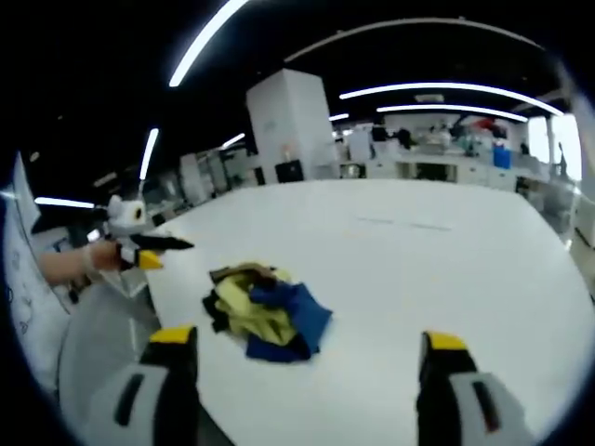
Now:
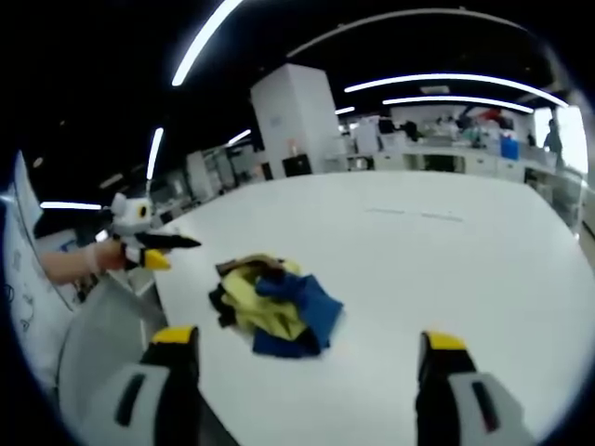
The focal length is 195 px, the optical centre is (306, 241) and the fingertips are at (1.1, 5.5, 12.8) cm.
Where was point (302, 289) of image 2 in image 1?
[293, 297]
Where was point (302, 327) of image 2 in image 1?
[293, 333]
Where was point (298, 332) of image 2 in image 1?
[290, 338]
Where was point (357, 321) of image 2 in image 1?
[346, 327]
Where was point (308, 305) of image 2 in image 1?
[298, 312]
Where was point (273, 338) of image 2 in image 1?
[265, 343]
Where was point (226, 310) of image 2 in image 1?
[219, 316]
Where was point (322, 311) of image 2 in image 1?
[312, 318]
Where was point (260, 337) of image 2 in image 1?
[253, 342]
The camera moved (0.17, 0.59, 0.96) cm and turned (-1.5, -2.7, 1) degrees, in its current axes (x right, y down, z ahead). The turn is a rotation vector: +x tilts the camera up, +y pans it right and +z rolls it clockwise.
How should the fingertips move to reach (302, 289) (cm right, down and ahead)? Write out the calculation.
In image 1: (293, 297)
Lens distortion: small
Without the rotation = (293, 297) rotated by (1.5, 2.7, -1) degrees = (303, 292)
Parallax in y = 292 − 289 = 3 px, too small to triangulate
Estimated depth ≈ 22.9 cm
Right of the camera = (x − centre x) × depth ÷ focal length = (302 − 306) × 22.9 ÷ 195 = -0.5 cm
Down from the camera = (y − centre y) × depth ÷ focal length = (289 − 241) × 22.9 ÷ 195 = 5.6 cm
From the fingertips = (right, down, depth) − fingertips = (-0.5, 5.6, 22.9) − (1.1, 5.5, 12.8) = (-1.6, 0.1, 10.1) cm
Between the fingers? no
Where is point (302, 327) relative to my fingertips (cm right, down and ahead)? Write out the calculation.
In image 1: (293, 333)
Lens distortion: small
Without the rotation = (293, 333) rotated by (1.5, 2.7, -1) degrees = (304, 327)
Parallax in x = 304 − 302 = 2 px, too small to triangulate
Estimated depth ≈ 21.2 cm
Right of the camera ≈ -0.4 cm
Down from the camera ≈ 10.0 cm
From the fingertips = (right, down, depth) − fingertips = (-0.4, 10.0, 21.2) − (1.1, 5.5, 12.8) = (-1.5, 4.5, 8.4) cm
Between the fingers? no
